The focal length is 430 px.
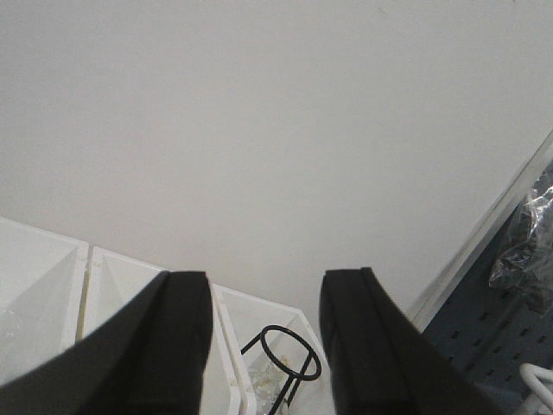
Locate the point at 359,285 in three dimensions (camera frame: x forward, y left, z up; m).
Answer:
(0.105, -0.024, -0.023)

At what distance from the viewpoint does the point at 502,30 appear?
0.61 m

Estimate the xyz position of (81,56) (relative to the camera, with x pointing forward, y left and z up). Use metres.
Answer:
(0.475, 0.201, 0.152)

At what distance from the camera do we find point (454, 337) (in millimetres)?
824

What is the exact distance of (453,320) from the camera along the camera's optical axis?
0.80m

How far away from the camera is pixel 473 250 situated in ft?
2.50

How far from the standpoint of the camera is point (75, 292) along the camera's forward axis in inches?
16.54

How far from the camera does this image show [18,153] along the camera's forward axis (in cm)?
49.6

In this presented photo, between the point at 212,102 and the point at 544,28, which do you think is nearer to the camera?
the point at 212,102

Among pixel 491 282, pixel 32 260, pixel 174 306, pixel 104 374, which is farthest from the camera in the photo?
pixel 491 282

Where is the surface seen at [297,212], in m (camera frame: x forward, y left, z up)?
(0.638, -0.051, -0.028)

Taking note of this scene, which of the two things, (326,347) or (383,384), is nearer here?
(383,384)

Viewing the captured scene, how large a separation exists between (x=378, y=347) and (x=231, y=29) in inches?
19.01

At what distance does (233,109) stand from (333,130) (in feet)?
0.49

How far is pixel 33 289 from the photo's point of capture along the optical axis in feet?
1.60

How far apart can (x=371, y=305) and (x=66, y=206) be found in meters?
0.52

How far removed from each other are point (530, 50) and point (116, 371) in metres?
0.75

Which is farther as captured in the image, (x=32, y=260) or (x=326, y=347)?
(x=32, y=260)

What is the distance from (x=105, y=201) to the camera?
0.55 m

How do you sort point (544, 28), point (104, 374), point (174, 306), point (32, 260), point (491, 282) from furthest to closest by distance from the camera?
point (491, 282)
point (544, 28)
point (32, 260)
point (174, 306)
point (104, 374)

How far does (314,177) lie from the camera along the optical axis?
622 millimetres

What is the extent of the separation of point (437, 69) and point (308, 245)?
0.32 metres

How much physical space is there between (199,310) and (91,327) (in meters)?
0.34
